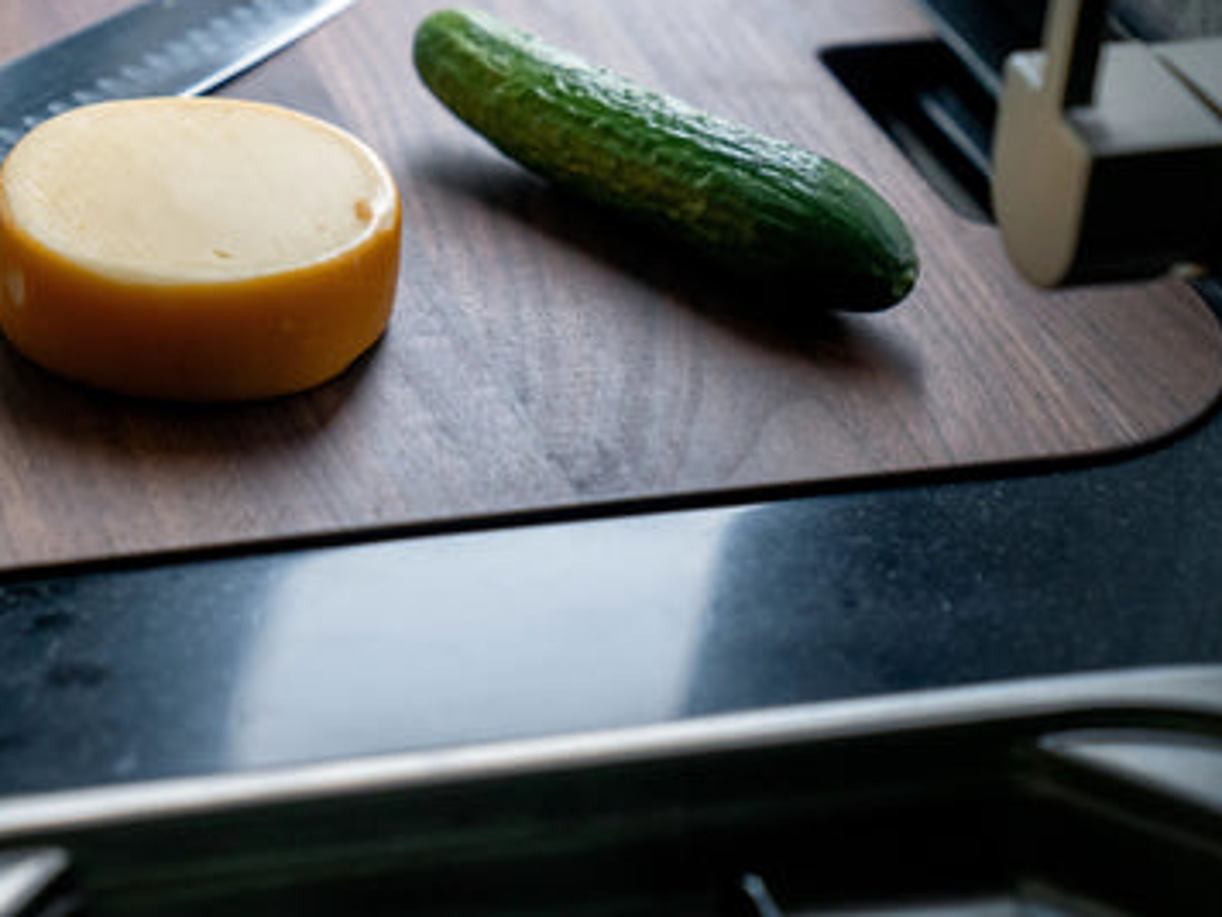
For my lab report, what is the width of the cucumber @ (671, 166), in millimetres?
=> I'd estimate 33 mm.
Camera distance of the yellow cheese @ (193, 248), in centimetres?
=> That's 77.0 cm.
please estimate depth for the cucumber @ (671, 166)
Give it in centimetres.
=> The camera is 81.0 cm from the cucumber @ (671, 166).
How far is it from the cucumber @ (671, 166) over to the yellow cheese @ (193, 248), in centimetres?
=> 12.5 cm or so.
